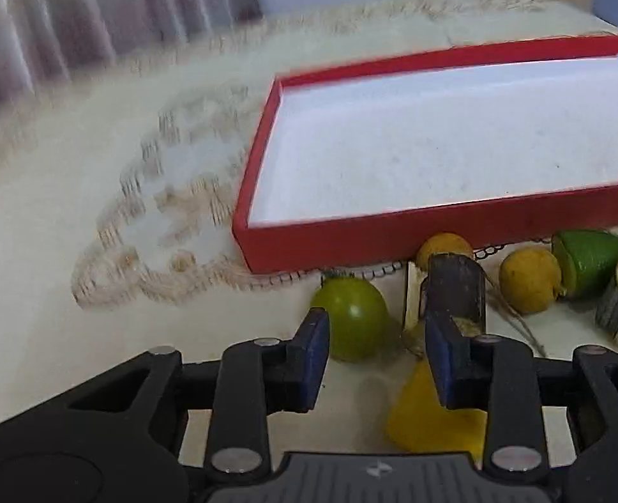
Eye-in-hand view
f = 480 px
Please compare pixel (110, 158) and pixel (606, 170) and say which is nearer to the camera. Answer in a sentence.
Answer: Comparing pixel (110, 158) and pixel (606, 170), the smaller distance from the camera belongs to pixel (606, 170).
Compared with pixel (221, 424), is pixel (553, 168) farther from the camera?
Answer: Yes
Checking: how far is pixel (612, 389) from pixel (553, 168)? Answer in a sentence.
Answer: distance from pixel (612, 389) to pixel (553, 168) is roughly 224 mm
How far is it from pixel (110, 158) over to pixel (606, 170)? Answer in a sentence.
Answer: Going straight from pixel (110, 158) to pixel (606, 170) covers 395 mm.
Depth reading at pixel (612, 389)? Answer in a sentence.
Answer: The z-distance from the camera to pixel (612, 389) is 72 mm.
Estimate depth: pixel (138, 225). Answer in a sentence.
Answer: The estimated depth of pixel (138, 225) from the camera is 313 mm.
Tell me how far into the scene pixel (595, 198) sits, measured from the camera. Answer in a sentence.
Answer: Looking through the camera, pixel (595, 198) is about 198 mm away.
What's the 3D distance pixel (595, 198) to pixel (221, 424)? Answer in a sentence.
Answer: Between pixel (595, 198) and pixel (221, 424), the distance is 202 mm.
